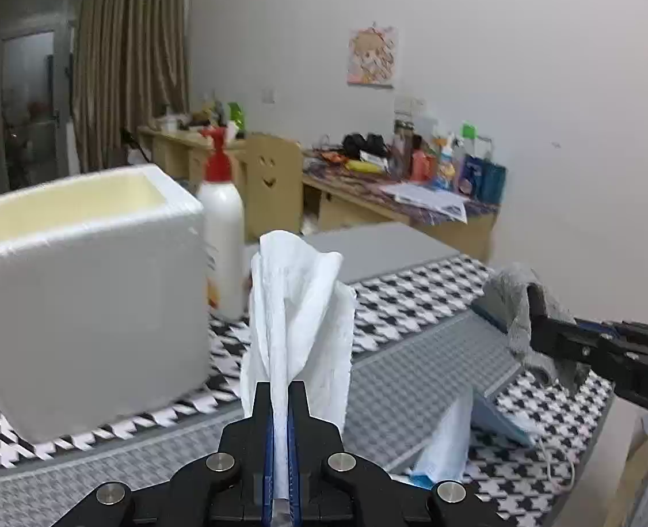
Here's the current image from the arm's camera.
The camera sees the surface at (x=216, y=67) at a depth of 2.7 metres.
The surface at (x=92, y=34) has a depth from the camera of 2.4 metres.
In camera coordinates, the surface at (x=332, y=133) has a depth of 1.8 metres.
